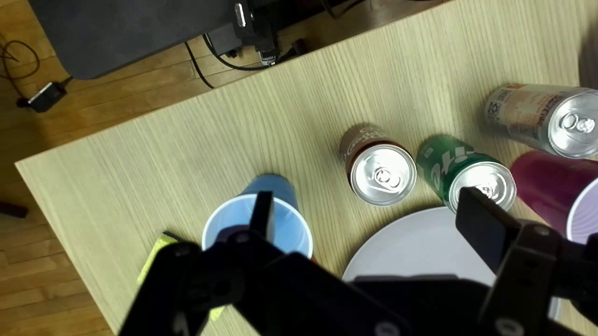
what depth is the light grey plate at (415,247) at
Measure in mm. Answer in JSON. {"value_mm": 409}
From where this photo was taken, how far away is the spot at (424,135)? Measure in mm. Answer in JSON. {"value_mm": 380}
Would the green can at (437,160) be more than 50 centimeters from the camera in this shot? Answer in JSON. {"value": false}
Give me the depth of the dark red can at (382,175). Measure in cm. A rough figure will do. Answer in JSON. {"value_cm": 28}
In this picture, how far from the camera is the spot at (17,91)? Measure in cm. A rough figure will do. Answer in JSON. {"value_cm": 122}
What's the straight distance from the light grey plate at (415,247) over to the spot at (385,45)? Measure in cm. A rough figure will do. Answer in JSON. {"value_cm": 23}
